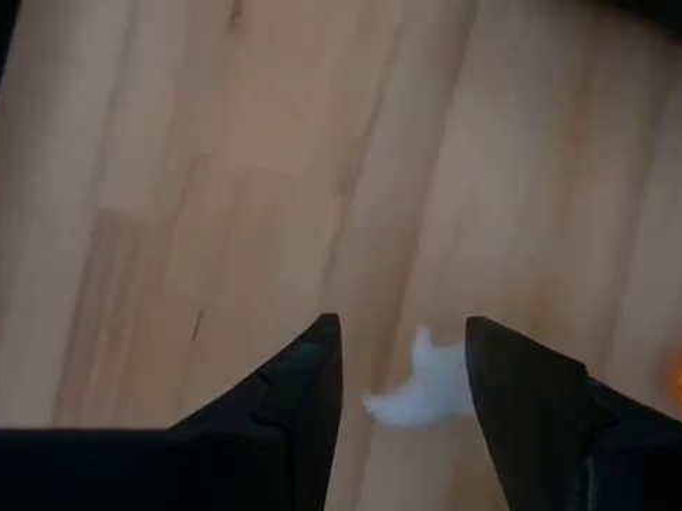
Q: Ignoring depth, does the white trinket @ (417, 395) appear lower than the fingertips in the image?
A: yes
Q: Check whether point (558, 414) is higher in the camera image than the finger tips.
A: no
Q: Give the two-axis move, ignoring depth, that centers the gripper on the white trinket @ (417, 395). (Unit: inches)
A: right 0.1; down 0.8
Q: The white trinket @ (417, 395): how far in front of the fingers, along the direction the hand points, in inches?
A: 0.3
